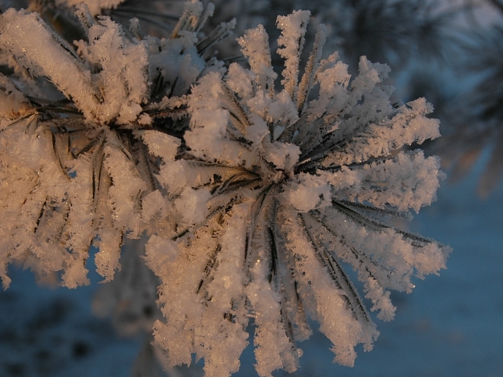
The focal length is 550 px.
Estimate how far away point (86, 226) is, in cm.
15.4
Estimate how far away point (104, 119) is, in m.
0.166
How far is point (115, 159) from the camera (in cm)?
15.8
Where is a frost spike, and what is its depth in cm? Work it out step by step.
Pixel: (311, 67)
Opposite edges: (298, 113), (324, 25)
Apparent size = sqrt((324 - 298)**2 + (113 - 25)**2) = 92 px
True size ~ 2.7 cm
Distance = focal length * true size / apparent size = 550 * 2.7 / 92 = 16.1 cm
